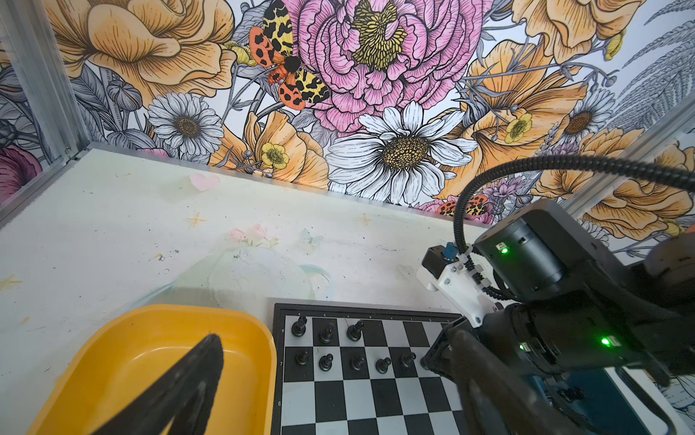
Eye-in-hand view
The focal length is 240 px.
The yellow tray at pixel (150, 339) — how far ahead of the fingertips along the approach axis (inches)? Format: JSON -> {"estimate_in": 4.5}
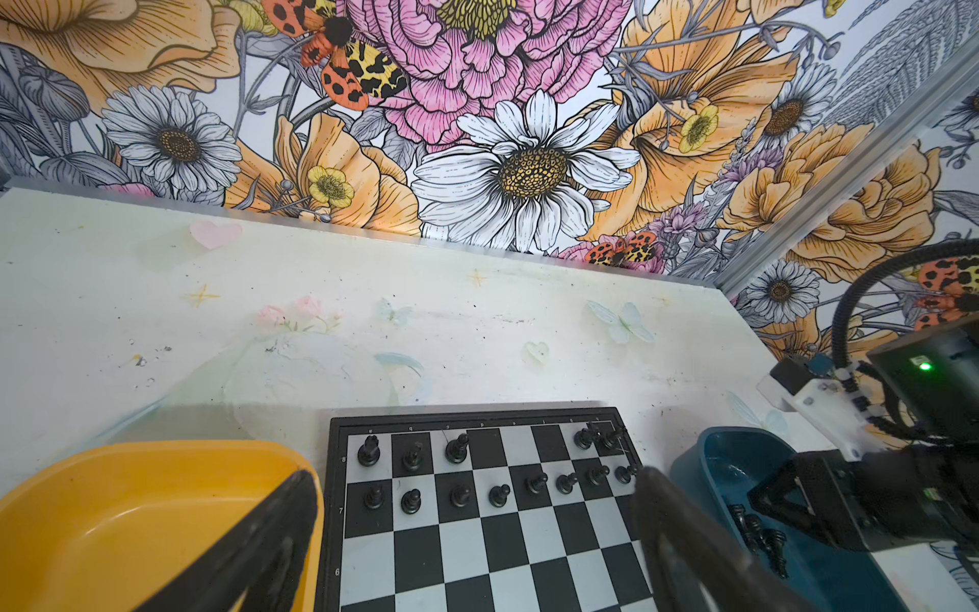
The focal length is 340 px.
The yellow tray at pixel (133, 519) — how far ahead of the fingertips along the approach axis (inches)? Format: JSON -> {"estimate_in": 3.3}
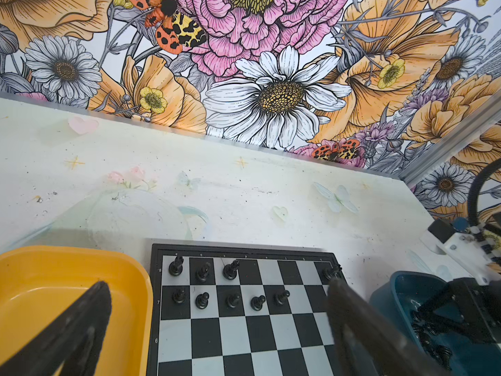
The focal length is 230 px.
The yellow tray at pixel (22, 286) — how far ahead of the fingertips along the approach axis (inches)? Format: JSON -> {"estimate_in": 4.3}
